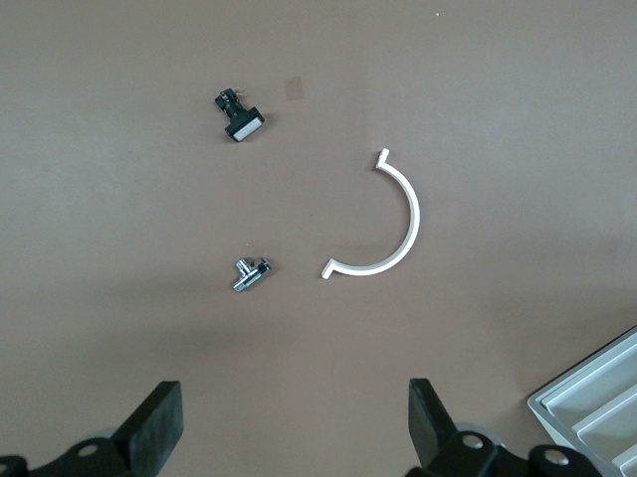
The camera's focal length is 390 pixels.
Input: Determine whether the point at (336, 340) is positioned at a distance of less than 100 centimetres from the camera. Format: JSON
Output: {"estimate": true}
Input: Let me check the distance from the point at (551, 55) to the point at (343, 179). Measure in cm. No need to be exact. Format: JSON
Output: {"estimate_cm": 33}
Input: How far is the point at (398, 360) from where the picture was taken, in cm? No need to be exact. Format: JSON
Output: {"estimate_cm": 57}
